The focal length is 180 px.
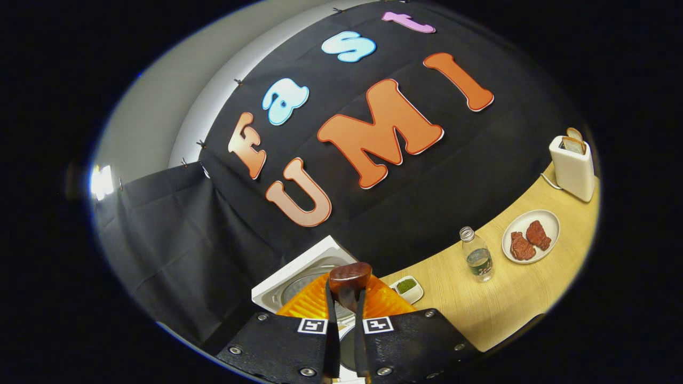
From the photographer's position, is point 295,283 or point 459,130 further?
point 459,130

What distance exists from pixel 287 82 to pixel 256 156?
418mm

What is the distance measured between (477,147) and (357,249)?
673 mm

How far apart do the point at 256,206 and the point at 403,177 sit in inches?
28.48

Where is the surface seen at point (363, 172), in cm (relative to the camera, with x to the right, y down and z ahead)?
(6.8, -9.2, 59.4)

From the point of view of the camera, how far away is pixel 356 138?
1.836 feet

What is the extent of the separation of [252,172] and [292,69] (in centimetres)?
59.2

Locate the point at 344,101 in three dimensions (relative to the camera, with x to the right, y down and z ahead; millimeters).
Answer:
(2, -379, 529)

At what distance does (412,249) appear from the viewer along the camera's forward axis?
638 millimetres

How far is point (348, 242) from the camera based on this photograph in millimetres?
720

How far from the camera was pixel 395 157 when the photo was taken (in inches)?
21.39

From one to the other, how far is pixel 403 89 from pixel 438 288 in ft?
2.439

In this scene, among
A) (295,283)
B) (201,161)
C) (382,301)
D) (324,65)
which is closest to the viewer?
(382,301)

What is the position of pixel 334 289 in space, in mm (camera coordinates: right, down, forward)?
(-6, 71, 98)

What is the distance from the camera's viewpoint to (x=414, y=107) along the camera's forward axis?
467mm

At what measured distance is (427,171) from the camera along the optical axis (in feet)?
1.733

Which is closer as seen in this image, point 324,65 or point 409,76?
point 409,76

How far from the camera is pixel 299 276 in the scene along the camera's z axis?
0.240 meters

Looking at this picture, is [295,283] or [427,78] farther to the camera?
[427,78]

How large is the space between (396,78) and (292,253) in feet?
3.363

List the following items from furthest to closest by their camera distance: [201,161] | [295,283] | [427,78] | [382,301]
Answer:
[201,161], [427,78], [295,283], [382,301]

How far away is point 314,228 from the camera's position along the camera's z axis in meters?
0.752

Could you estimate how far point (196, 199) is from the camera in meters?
0.719
